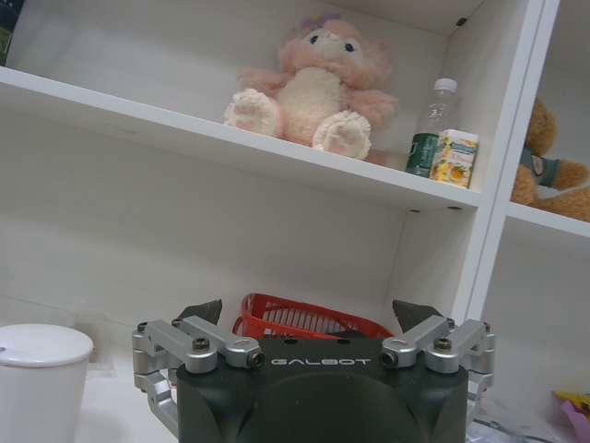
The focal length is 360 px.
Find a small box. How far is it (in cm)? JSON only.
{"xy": [454, 161], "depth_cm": 47.5}
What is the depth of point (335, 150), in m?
0.45
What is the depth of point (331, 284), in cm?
67.3
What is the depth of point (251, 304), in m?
0.61
